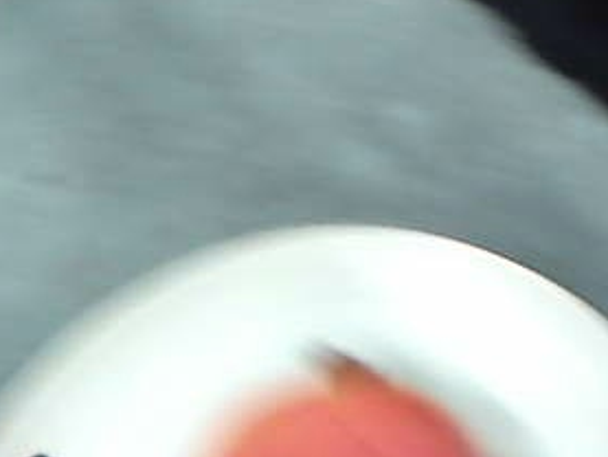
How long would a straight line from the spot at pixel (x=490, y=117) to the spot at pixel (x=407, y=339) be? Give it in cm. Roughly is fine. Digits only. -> 8
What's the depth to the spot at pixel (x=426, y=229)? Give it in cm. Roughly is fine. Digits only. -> 31
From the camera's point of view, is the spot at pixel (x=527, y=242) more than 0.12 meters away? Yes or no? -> yes
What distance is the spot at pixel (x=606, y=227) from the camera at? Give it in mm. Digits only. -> 299
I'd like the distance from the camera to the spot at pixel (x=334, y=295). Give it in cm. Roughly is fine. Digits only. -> 30
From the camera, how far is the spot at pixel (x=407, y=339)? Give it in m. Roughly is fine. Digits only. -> 0.29
